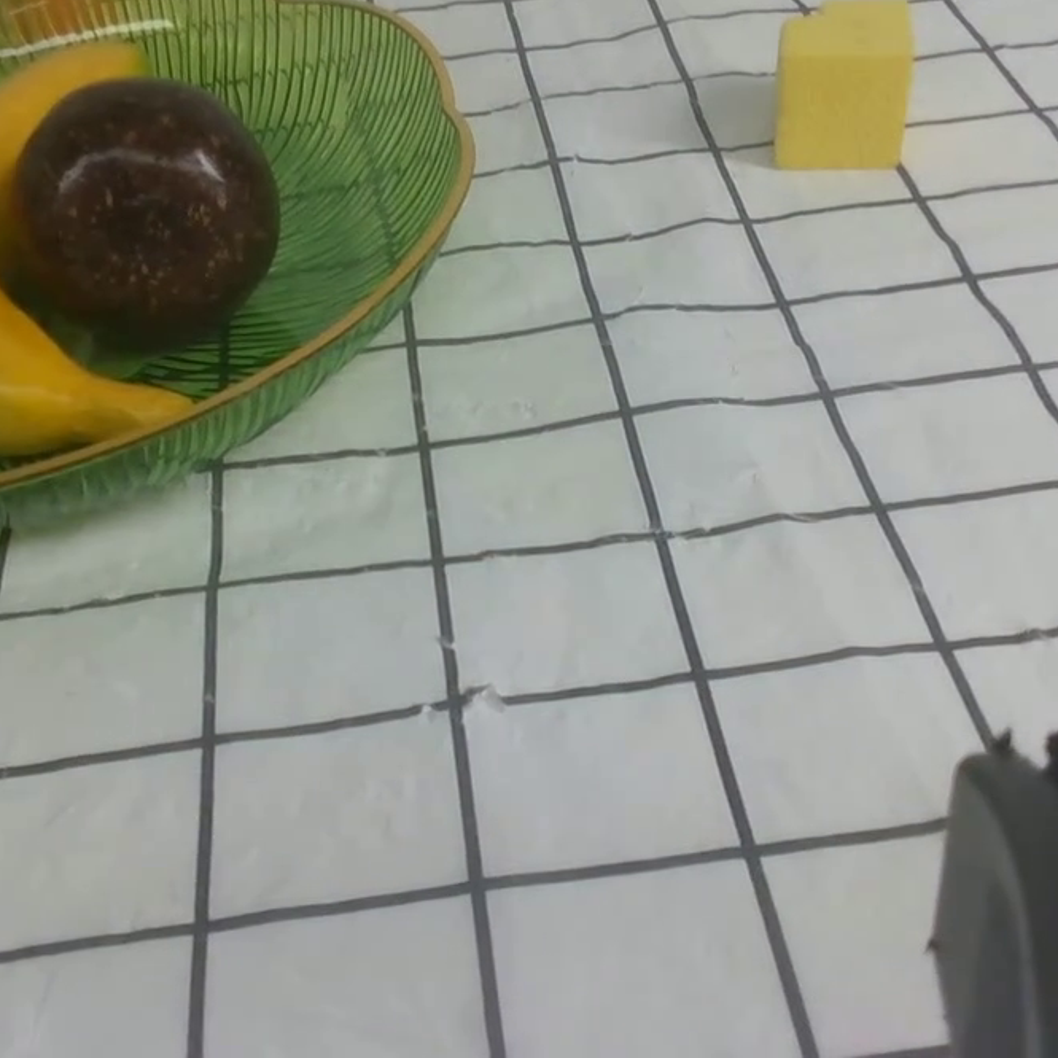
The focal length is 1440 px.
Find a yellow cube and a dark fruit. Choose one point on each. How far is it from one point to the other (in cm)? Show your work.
Yellow cube: pixel (845, 78), depth ≈ 39.0 cm
Dark fruit: pixel (145, 201), depth ≈ 33.2 cm
Offset in the image plane ≈ 18.1 cm
Depth offset = 39.0 - 33.2 = 5.8 cm
Distance = √(offset in the image plane² + depth offset²) = √(18.1² + 5.8²) = 19.0 cm
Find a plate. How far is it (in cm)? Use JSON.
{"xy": [385, 215], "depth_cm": 39.2}
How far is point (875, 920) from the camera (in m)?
0.237
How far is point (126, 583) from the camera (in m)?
0.309
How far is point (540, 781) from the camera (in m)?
0.263
